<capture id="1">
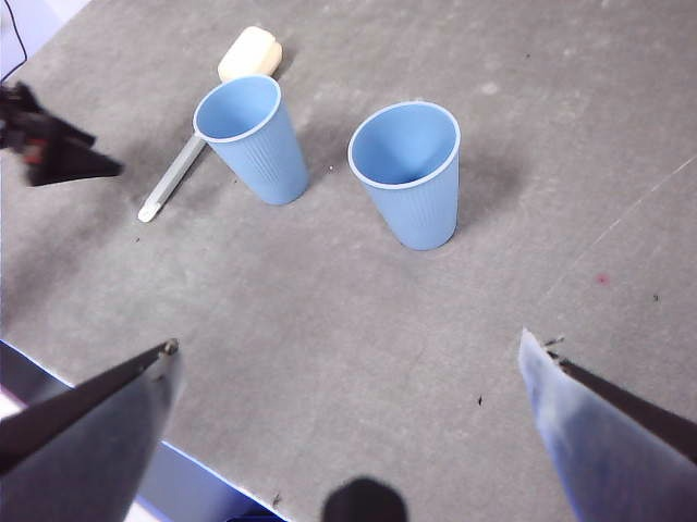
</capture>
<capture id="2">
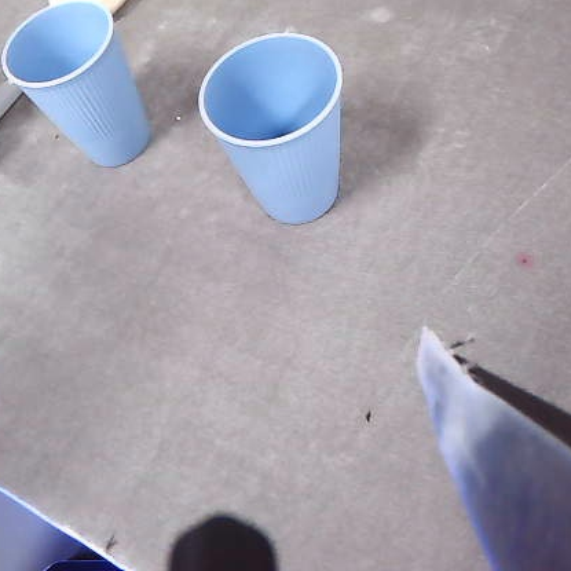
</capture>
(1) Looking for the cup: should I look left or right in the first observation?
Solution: Left
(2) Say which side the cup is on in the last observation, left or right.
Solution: Left
